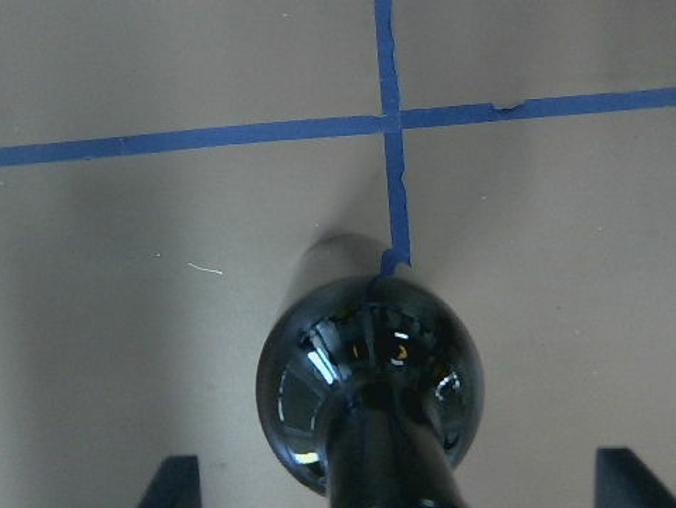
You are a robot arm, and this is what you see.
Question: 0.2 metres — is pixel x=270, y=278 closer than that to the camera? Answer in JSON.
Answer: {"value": false}

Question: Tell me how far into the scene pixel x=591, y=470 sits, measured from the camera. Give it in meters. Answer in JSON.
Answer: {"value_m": 0.375}

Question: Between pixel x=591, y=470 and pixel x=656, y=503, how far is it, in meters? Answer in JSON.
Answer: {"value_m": 0.278}

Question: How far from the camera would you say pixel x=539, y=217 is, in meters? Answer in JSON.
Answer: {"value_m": 0.353}

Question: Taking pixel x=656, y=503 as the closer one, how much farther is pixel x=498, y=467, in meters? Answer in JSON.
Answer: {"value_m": 0.252}

